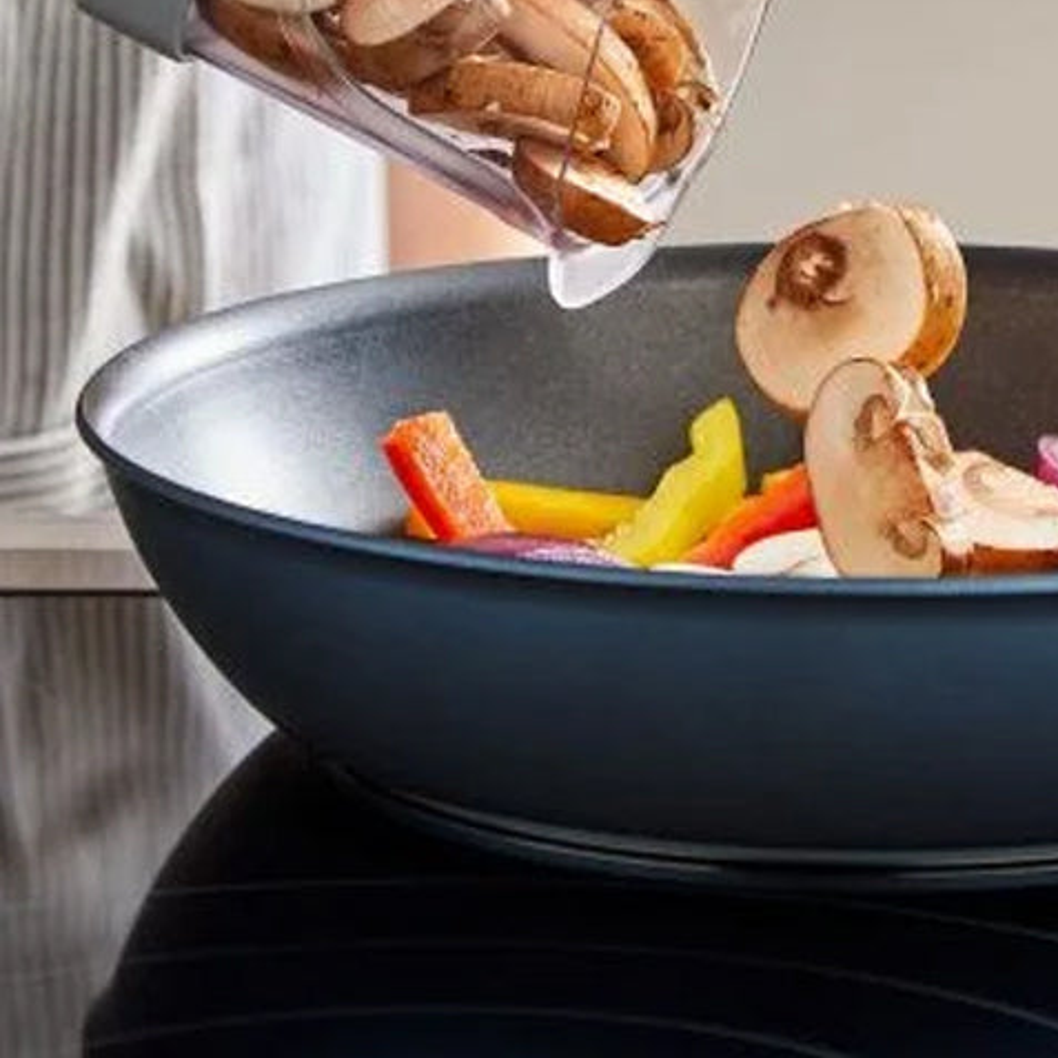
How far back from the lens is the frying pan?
About 97.1 centimetres.
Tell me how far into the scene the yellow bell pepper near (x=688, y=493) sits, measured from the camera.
About 115.2 centimetres.
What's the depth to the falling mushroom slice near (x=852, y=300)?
About 110.9 centimetres.
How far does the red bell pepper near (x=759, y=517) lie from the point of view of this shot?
About 111.2 centimetres.
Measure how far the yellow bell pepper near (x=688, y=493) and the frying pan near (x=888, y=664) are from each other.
About 18.4 centimetres.
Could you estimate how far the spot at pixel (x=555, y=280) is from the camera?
About 114.3 centimetres.
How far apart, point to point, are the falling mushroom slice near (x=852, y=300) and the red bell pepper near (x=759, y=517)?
About 3.9 centimetres.
